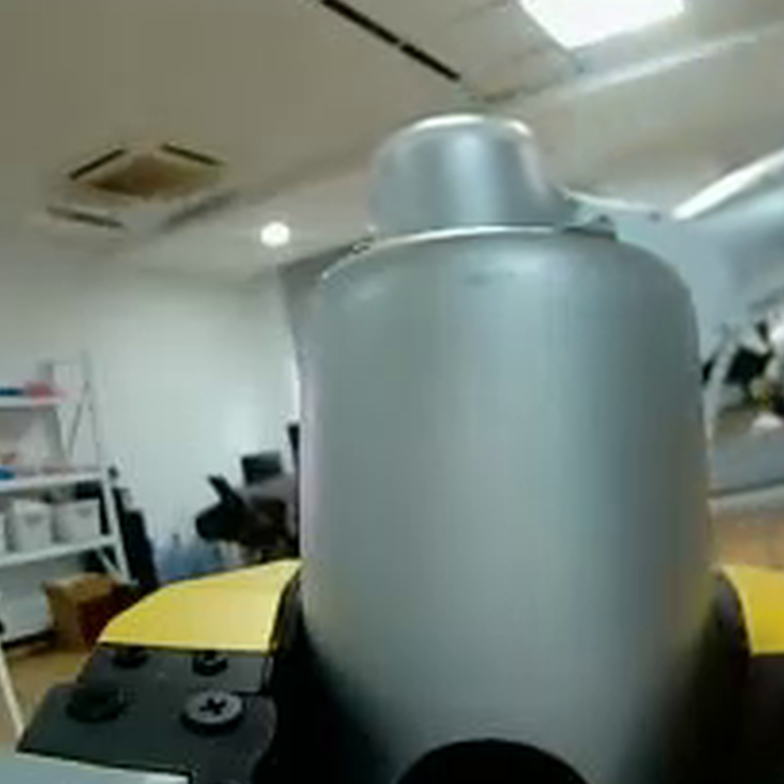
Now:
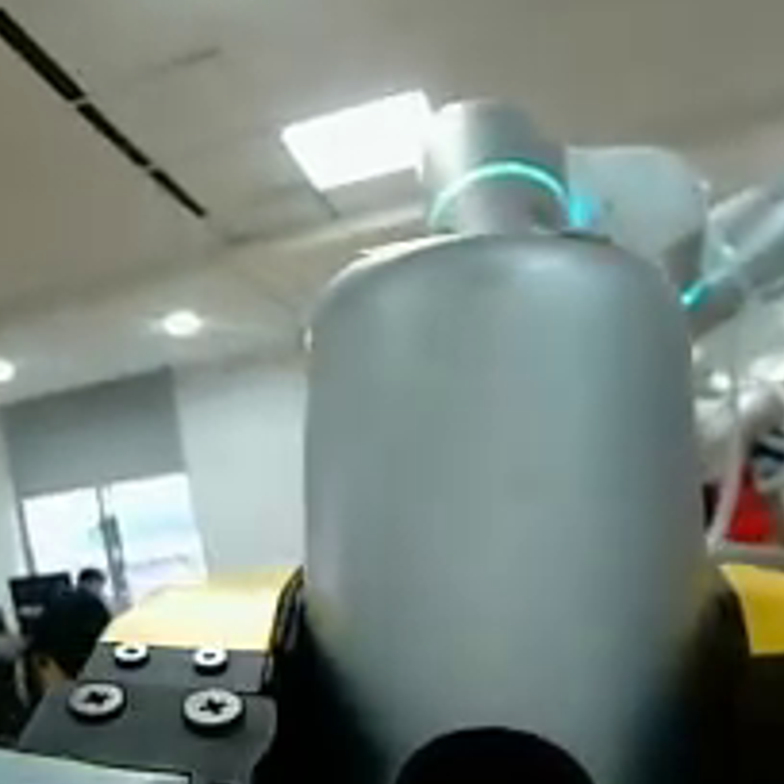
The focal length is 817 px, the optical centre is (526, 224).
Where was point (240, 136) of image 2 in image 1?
[481, 8]
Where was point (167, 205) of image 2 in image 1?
[421, 74]
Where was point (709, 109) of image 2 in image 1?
out of view
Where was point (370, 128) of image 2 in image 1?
out of view
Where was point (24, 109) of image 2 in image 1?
[269, 9]
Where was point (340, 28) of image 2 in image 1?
out of view
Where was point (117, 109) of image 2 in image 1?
out of view
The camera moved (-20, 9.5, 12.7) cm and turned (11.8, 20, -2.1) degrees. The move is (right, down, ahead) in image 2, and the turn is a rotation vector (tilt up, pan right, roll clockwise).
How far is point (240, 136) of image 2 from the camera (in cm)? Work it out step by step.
In image 1: (481, 8)
Lens distortion: too large to triangulate
Estimated depth ≈ 309.5 cm
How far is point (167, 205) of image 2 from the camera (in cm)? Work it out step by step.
In image 1: (421, 74)
Lens distortion: too large to triangulate
Estimated depth ≈ 342.9 cm
